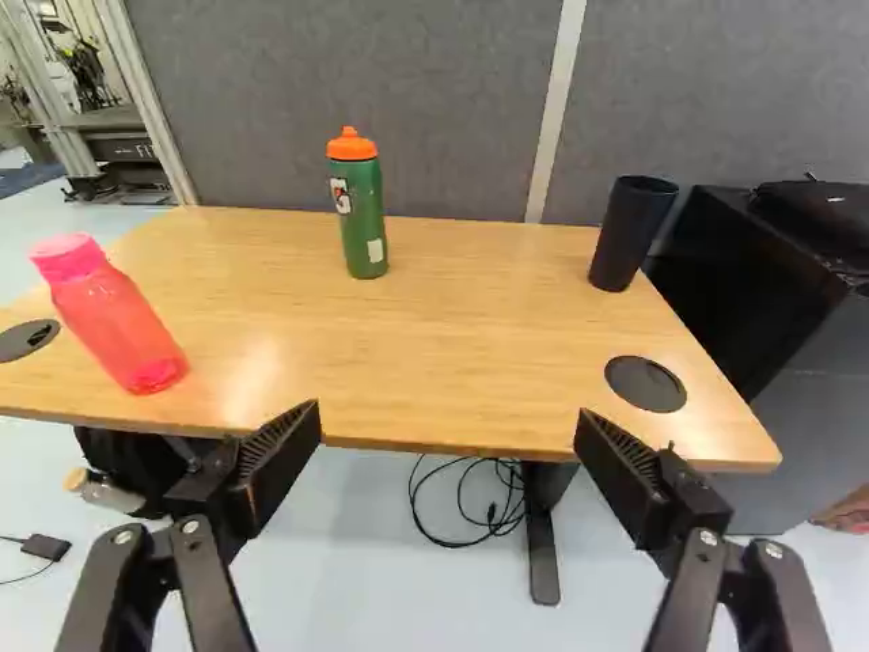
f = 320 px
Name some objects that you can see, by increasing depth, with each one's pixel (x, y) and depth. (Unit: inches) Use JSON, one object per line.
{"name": "pink water bottle", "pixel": [99, 303], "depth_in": 12.3}
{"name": "green sports bottle", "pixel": [355, 170], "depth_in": 18.1}
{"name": "black tumbler", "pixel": [638, 205], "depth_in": 18.6}
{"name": "clear bottle", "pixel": [95, 488], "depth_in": 29.8}
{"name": "black cable", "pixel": [508, 472], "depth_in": 39.1}

